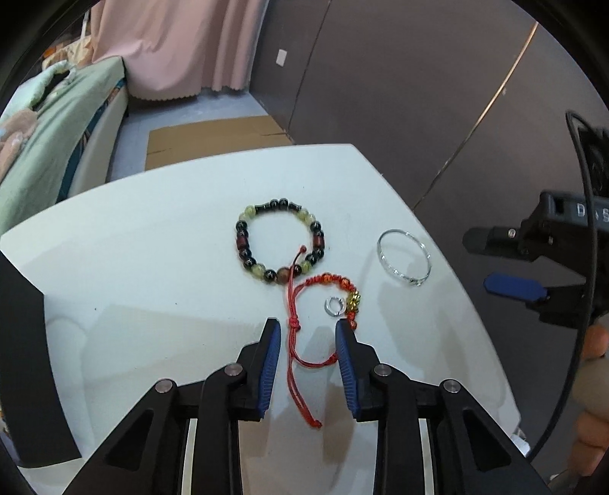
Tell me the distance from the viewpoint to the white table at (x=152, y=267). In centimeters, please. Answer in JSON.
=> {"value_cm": 12.5}
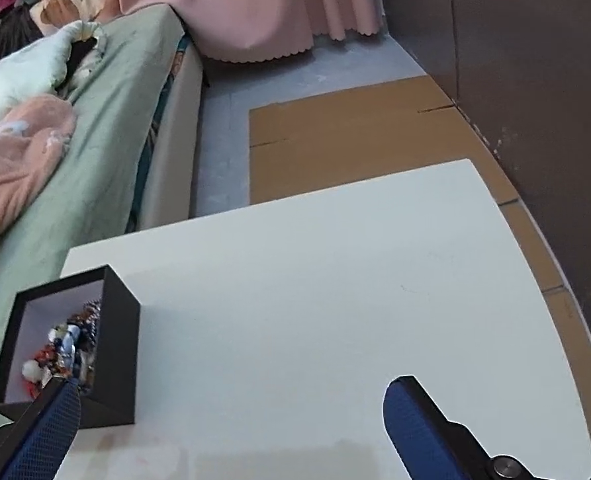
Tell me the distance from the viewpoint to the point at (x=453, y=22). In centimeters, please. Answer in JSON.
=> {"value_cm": 97.8}
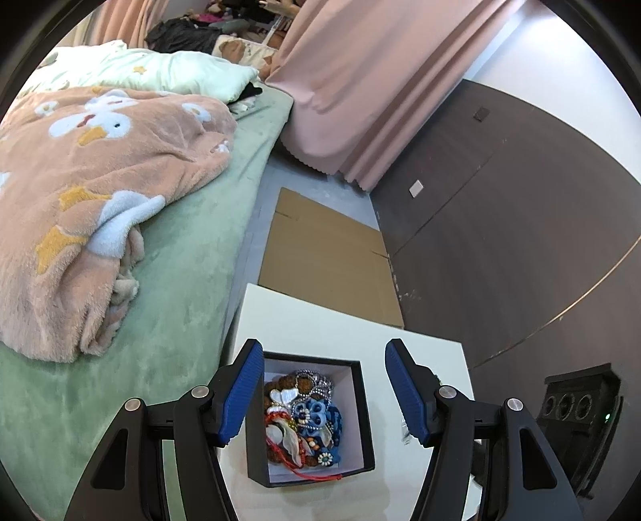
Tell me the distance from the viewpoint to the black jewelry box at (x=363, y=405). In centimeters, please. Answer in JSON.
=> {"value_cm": 21.6}
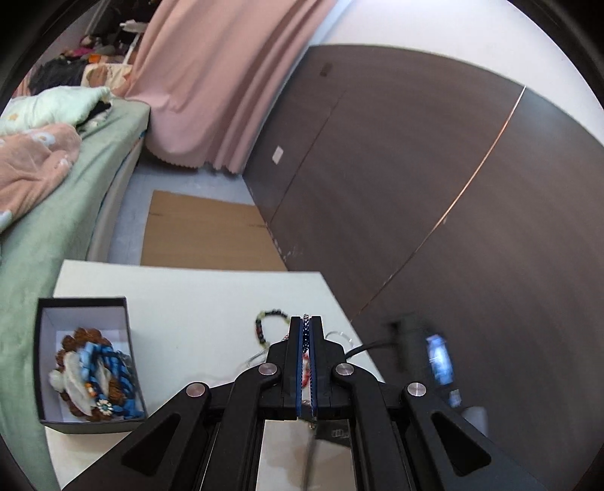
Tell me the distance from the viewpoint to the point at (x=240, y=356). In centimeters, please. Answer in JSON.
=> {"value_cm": 25.3}
